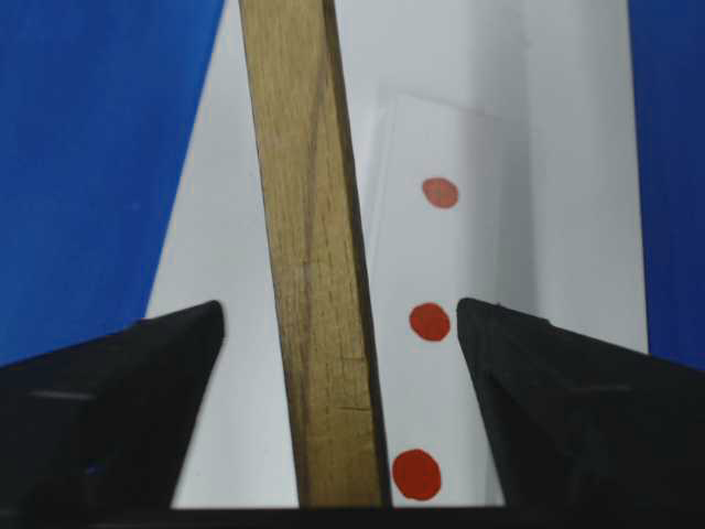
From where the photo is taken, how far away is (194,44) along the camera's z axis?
1.107 feet

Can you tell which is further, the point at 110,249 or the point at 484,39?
the point at 484,39

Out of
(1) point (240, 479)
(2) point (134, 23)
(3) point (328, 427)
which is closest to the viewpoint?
(3) point (328, 427)

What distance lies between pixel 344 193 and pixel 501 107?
26.5 centimetres

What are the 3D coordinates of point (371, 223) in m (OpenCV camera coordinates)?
(0.010, -0.022, 0.309)

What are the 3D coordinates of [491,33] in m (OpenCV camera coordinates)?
(0.076, -0.128, 0.380)

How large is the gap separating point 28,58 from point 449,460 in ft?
0.81

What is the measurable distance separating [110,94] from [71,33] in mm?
37

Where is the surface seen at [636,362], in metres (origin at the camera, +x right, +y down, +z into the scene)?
(0.040, 0.012, 0.100)

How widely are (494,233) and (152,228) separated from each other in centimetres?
14.6

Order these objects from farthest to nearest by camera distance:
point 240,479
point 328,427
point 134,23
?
point 134,23
point 240,479
point 328,427

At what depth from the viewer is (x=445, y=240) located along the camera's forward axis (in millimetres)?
307

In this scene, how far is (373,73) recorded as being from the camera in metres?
0.35

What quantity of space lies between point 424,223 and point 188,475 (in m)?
0.14

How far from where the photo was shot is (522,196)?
13.57 inches

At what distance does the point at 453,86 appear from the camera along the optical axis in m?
0.36

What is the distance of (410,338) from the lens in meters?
0.29

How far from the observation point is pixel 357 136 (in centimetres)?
33.5

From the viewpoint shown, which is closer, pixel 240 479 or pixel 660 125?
pixel 240 479

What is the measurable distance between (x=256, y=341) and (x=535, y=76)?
0.683ft

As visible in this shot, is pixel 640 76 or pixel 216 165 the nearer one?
pixel 216 165

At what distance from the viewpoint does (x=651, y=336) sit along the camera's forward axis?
0.33 meters

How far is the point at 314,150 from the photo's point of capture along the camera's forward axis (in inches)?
5.11
